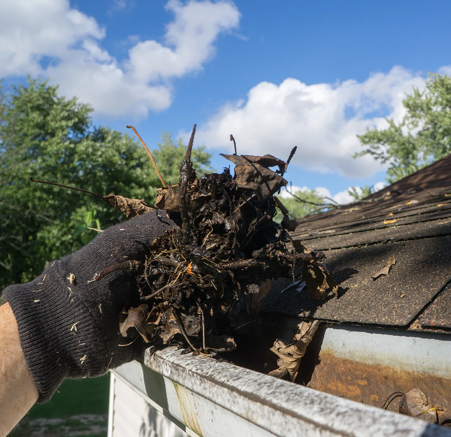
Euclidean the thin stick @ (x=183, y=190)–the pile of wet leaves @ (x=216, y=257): 6.7 centimeters
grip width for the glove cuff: 9.1 centimeters
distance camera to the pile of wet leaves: 48.8 centimeters
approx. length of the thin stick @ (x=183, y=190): 9.2 centimeters
